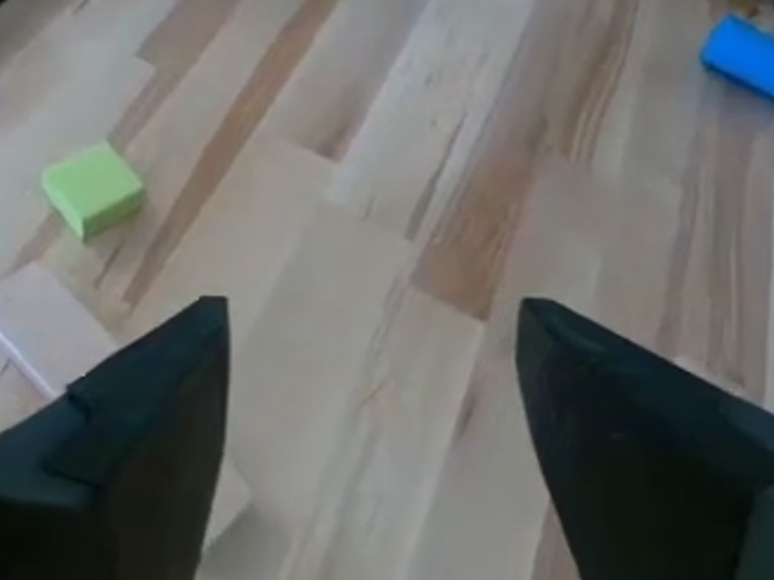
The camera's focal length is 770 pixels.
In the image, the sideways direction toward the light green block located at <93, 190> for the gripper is left.
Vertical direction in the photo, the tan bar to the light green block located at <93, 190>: up.
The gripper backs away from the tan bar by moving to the right.
